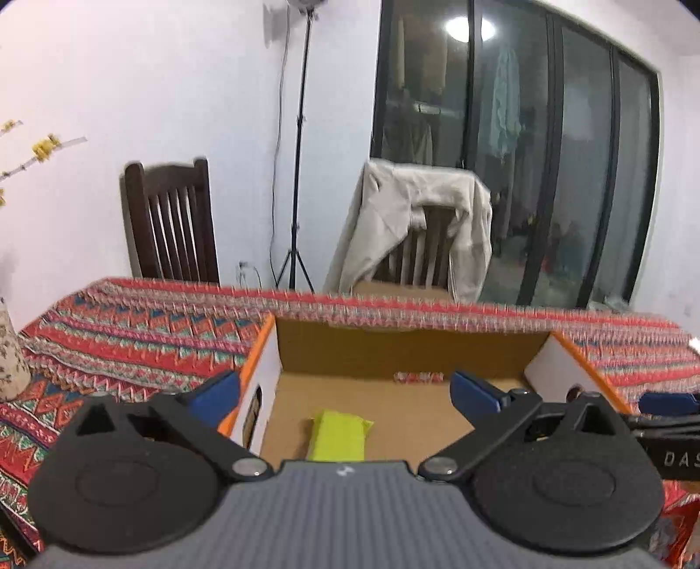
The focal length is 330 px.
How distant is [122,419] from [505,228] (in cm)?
234.1

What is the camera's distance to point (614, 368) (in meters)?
0.37

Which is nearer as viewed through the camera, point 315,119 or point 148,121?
point 148,121

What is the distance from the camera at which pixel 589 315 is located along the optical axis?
0.55 m

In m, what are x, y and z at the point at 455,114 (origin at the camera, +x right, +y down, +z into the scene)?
(0.664, -1.074, 1.712)

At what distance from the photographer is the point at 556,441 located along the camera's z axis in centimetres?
5.9

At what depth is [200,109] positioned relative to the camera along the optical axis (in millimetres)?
845

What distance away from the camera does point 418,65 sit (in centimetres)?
159.8

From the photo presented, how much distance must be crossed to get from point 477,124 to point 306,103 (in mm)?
1005

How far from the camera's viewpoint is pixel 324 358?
341mm

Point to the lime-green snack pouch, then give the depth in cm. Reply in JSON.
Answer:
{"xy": [337, 440], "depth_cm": 23.8}

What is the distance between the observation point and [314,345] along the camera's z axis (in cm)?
33.5

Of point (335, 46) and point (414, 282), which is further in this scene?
point (335, 46)

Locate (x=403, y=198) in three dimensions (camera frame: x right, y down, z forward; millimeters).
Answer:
(202, -327, 1114)

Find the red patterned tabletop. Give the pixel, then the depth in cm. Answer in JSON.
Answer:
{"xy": [131, 332], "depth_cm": 37.8}

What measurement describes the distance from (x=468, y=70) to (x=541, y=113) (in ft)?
1.87

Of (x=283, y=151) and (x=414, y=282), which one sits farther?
(x=283, y=151)

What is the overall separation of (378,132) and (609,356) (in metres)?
1.65

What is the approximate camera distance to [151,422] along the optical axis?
7.7cm
